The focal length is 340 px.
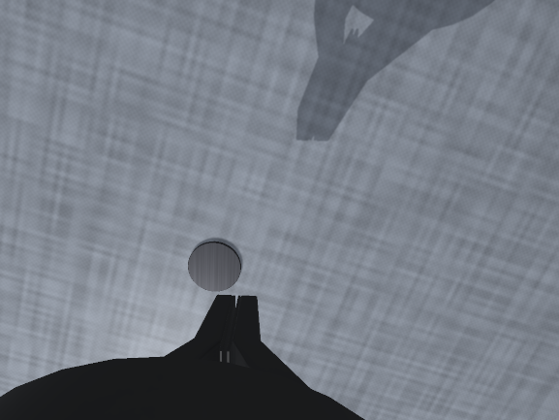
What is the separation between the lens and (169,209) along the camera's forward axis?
6.00 inches

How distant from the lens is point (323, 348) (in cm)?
17.1

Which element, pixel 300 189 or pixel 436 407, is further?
pixel 436 407

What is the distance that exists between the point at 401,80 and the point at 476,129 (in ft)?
0.125

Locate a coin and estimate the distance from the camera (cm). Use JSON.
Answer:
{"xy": [214, 266], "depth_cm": 15.7}

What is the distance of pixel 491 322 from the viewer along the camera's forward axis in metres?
0.168

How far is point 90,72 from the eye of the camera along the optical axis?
0.138 metres

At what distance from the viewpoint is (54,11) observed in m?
0.133

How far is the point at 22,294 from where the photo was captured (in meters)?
0.162

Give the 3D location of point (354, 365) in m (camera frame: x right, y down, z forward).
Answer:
(0.038, 0.079, 0.174)

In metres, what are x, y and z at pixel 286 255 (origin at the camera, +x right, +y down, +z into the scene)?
(0.003, 0.021, 0.158)

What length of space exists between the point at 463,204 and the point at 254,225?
3.67 inches

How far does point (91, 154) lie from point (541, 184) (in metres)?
0.195

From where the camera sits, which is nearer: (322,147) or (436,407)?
(322,147)

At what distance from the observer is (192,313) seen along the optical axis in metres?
0.165

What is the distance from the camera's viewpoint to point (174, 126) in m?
0.144
